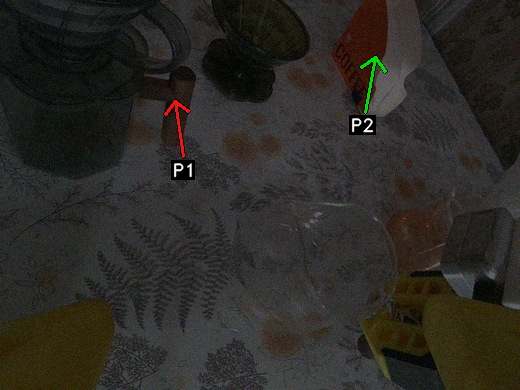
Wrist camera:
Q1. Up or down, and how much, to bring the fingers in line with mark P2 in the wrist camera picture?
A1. Up 5.4 centimetres

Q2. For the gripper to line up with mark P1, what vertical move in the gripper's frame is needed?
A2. Up 3.0 centimetres

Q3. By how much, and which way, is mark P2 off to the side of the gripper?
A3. Right 15.4 centimetres

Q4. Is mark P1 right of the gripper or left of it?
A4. Left

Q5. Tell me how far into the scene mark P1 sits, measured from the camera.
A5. Roughly 24.6 centimetres

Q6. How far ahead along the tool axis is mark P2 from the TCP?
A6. Roughly 40.9 centimetres

